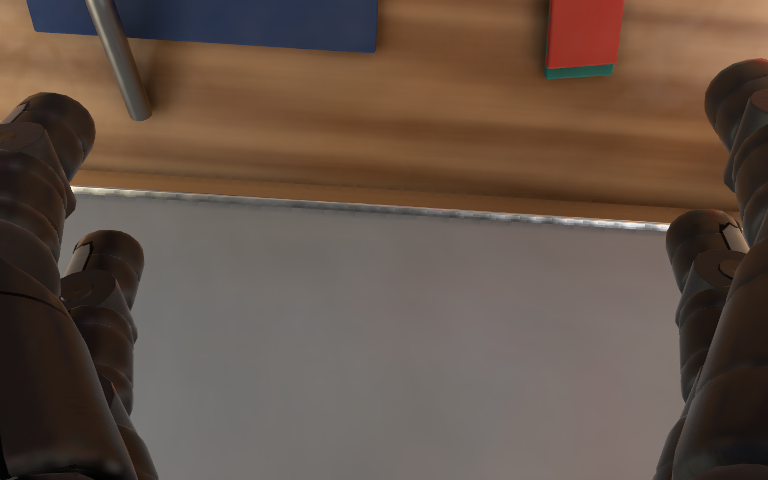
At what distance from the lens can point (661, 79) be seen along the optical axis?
0.445 meters

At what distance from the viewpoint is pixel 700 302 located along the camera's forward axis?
11.5 centimetres

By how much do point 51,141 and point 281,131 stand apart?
0.379 m

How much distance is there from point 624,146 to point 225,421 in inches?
14.87

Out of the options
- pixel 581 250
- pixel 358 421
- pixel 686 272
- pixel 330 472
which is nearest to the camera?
pixel 686 272

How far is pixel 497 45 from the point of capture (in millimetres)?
435

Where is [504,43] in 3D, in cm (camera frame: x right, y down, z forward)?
(9.2, -15.0, 43.4)

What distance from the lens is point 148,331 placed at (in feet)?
1.154

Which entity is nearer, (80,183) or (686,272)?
(686,272)

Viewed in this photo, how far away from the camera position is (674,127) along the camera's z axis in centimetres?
46.6

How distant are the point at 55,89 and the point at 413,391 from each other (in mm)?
383

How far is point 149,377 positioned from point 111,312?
22.2 centimetres

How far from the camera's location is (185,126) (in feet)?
1.579

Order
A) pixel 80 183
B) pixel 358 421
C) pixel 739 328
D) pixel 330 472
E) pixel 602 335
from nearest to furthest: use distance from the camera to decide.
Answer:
pixel 739 328
pixel 330 472
pixel 358 421
pixel 602 335
pixel 80 183

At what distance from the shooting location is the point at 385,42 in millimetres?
437

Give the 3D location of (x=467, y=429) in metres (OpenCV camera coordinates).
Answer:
(0.044, 0.101, 0.303)

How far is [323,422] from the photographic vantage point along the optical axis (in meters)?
0.302

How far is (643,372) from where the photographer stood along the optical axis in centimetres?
34.5

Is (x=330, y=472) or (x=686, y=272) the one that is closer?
(x=686, y=272)

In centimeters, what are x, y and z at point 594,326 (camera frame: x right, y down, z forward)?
(14.0, 5.7, 37.8)

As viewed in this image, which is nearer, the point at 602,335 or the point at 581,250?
the point at 602,335

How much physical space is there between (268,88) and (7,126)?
36.8 cm

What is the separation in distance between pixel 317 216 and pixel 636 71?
0.277 meters
